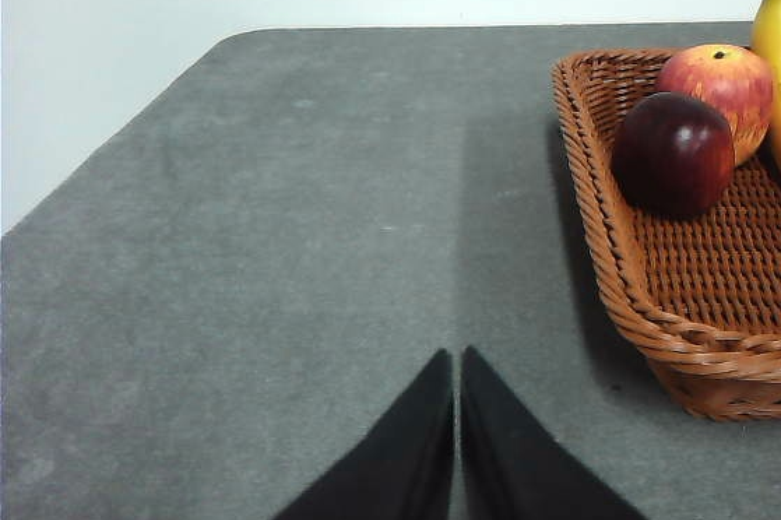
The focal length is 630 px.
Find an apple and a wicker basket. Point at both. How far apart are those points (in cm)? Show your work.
Apple: at (724, 74), depth ≈ 35.2 cm
Wicker basket: at (756, 315), depth ≈ 28.5 cm
Offset across the image ≈ 12.3 cm
Depth offset = 35.2 − 28.5 = 6.7 cm
Distance = √(offset across the image² + depth offset²) = √(12.3² + 6.7²) = 14.0 cm
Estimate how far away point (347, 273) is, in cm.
33.3
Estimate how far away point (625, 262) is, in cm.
23.3
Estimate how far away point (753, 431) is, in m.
0.25
